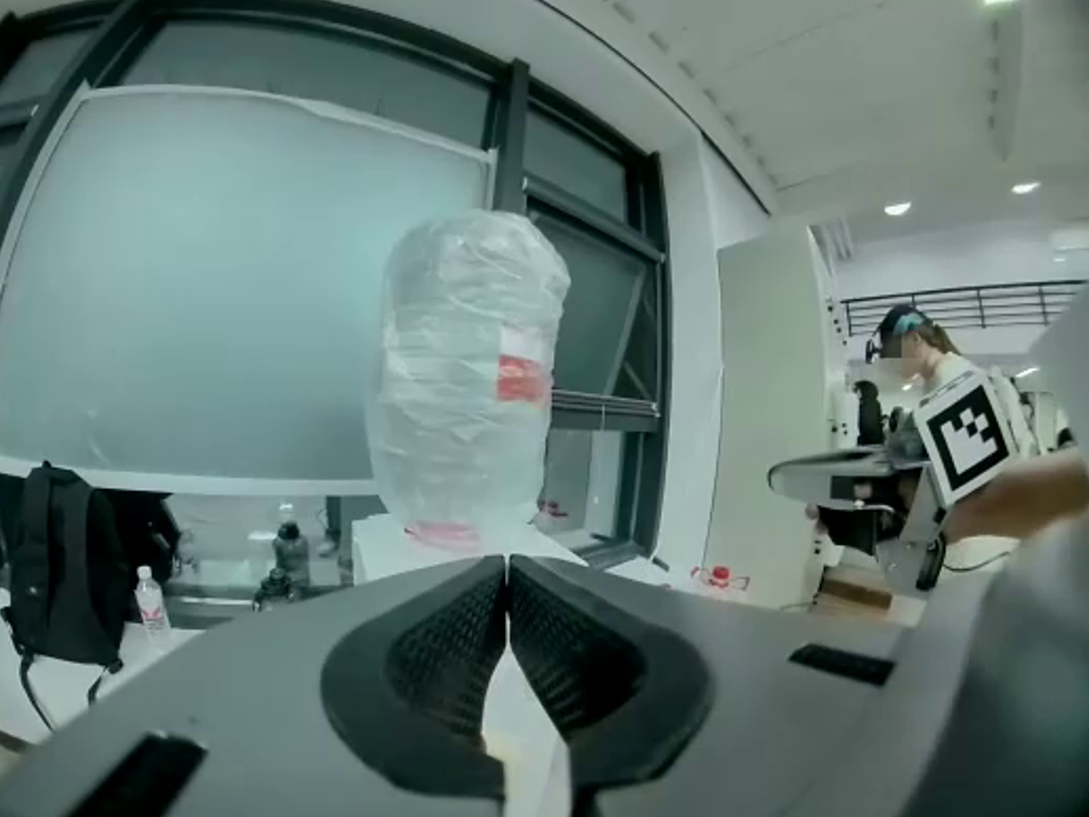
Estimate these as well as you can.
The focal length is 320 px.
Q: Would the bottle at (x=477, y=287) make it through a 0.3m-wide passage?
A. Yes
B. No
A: A
